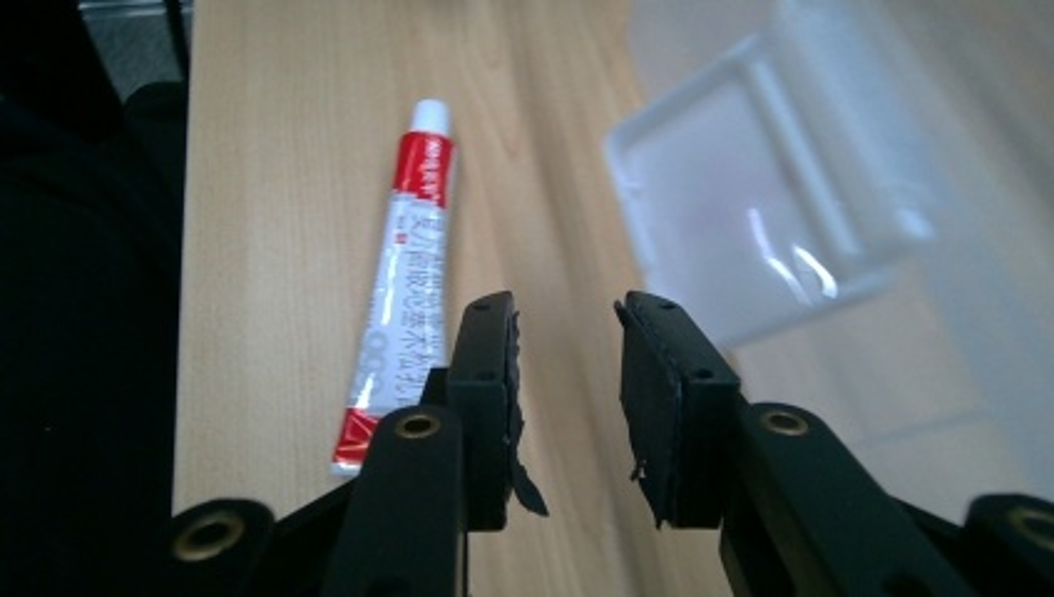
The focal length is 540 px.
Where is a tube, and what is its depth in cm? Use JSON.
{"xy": [403, 284], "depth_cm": 17.1}
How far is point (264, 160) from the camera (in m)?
0.210
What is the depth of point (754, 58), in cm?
12.3
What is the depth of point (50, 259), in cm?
19.2
